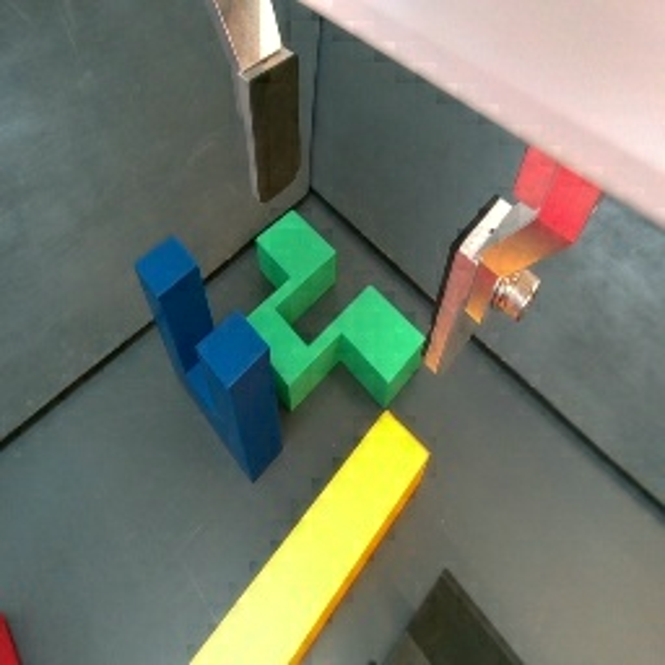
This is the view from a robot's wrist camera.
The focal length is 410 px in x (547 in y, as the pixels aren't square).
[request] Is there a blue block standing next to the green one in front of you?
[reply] Yes, there is.
[request] distance from camera to the spot at (63, 487)? No need to be exact. Tell me briefly.
[reply] Roughly 29 cm from the viewpoint.
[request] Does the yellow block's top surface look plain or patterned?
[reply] Plain
[request] Which is farther away in this picture, the spot at (300, 611) or the spot at (463, 435)? Tell me briefly.
[reply] I think the spot at (463, 435).
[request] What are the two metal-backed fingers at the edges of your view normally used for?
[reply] They are used for gripping and picking up objects.
[request] Estimate depth: the green stepped block at (383, 331). No need to be exact. Tell me briefly.
[reply] 32 cm, roughly.
[request] From the camera's point of view, which is nearer: the spot at (61, 546) or the spot at (377, 289)? Tell me briefly.
[reply] Going with the spot at (61, 546).
